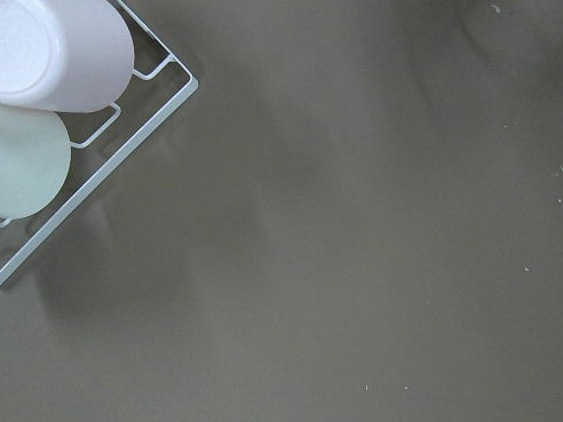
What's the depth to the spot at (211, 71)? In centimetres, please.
41.6

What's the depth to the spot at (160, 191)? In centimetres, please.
41.2

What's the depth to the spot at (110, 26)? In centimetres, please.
30.7

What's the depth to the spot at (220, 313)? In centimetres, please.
39.3

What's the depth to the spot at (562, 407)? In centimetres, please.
34.4

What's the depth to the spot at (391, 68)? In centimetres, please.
39.1

